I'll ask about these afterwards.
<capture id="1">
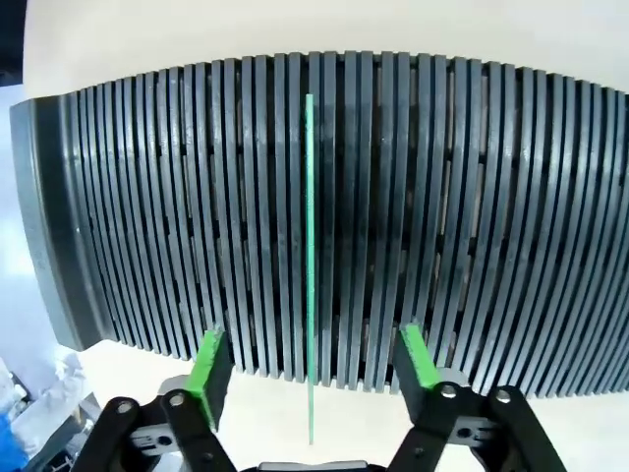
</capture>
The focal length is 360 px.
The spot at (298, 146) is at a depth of 15.6 cm.
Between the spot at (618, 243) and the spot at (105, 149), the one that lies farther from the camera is the spot at (105, 149).
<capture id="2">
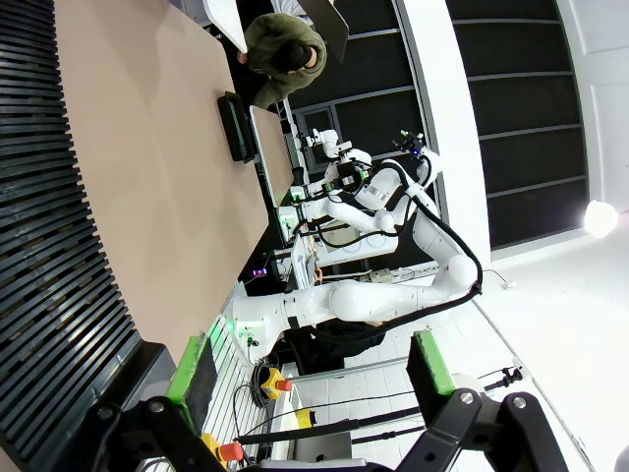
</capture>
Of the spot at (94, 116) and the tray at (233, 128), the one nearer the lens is the spot at (94, 116).
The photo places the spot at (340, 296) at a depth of 95.2 cm.
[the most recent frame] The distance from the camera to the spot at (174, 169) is 51.5 cm.
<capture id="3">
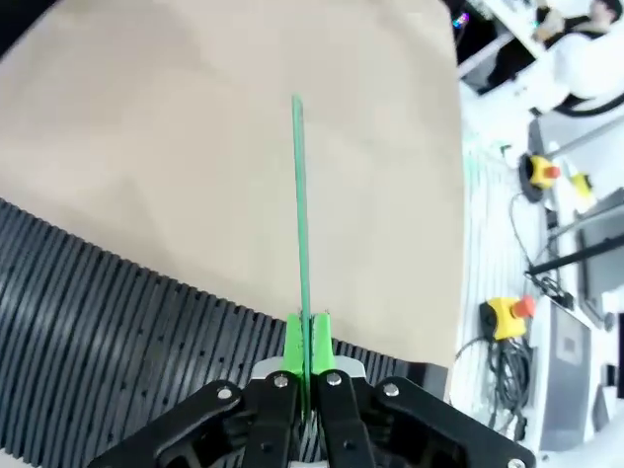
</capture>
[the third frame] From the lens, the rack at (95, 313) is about 21.6 cm away.
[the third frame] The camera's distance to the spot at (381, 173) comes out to 41.7 cm.
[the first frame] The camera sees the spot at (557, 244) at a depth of 14.3 cm.
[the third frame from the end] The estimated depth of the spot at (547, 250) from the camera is 14.8 cm.
